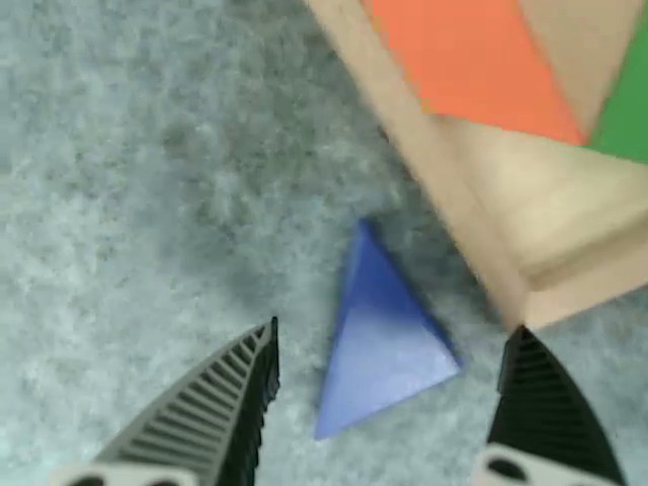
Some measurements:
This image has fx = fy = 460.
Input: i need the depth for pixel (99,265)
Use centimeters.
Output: 12.6 cm
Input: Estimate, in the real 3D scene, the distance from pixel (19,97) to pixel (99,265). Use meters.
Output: 0.046 m
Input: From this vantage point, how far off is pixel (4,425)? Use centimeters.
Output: 15.1 cm
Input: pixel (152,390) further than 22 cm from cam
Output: No
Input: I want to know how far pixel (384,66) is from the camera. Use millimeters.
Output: 96 mm
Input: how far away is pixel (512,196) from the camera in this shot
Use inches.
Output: 4.2 in
